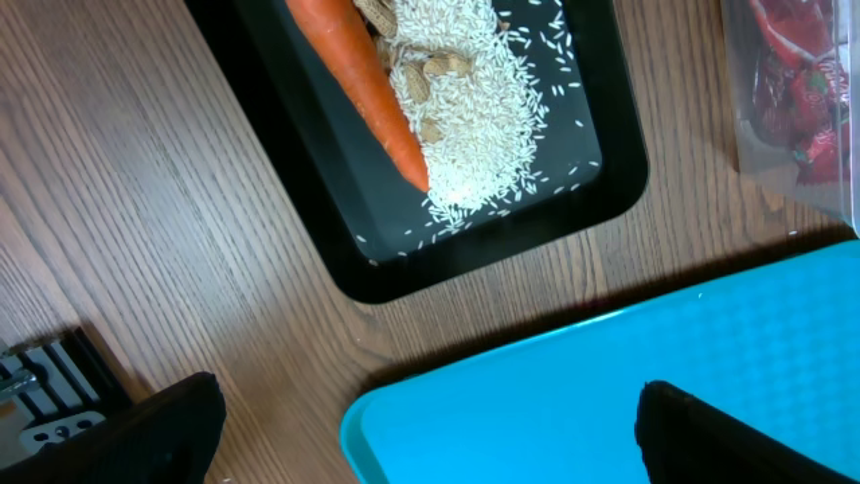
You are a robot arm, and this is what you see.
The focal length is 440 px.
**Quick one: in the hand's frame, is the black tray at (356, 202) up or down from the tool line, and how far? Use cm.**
2.7 cm down

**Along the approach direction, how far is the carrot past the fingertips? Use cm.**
roughly 17.1 cm

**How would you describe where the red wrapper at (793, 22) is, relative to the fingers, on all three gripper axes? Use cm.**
16.6 cm to the right, 7.6 cm up, 15.3 cm forward

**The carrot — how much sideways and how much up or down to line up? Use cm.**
5.0 cm to the left, 7.6 cm up

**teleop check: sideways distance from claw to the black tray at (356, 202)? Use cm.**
4.8 cm to the left

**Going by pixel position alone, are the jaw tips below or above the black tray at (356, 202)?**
below

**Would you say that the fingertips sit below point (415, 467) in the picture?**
no

